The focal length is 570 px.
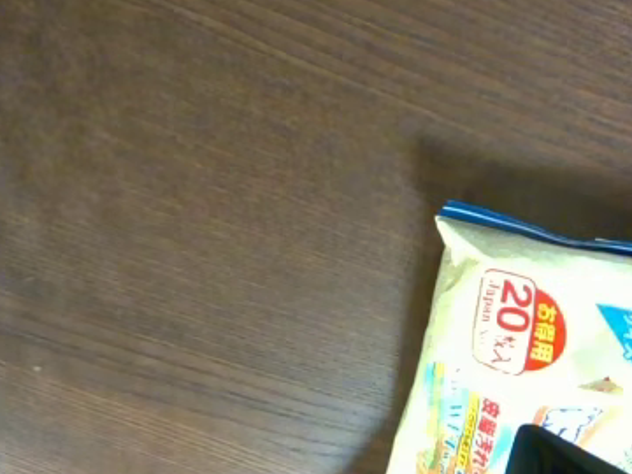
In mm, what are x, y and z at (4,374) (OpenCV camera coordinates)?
(-153, 68, 259)

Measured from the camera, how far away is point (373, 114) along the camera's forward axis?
254 millimetres

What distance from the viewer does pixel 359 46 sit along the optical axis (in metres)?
0.248

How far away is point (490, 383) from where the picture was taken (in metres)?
0.236

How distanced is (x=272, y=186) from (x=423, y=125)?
70mm

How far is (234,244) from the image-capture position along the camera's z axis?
10.16 inches

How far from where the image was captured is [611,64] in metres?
0.259

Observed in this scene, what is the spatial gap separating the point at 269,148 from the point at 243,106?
0.84 inches

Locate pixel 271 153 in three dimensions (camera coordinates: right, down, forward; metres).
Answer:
(-0.020, -0.037, 0.252)

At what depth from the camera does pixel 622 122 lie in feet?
0.865

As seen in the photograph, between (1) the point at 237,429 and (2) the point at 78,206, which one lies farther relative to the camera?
(1) the point at 237,429

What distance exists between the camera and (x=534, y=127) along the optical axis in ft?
0.856

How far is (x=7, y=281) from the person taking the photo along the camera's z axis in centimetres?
25.1

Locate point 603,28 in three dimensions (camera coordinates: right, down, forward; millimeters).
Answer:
(116, -85, 256)

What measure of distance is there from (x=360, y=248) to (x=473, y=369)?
6.9cm

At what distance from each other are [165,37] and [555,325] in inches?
7.69

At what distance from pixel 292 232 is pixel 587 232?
0.130 meters

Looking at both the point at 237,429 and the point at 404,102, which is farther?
the point at 237,429

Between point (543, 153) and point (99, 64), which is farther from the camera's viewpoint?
point (543, 153)

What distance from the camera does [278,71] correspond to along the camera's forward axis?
24.7 centimetres

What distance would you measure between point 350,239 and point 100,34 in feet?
0.463
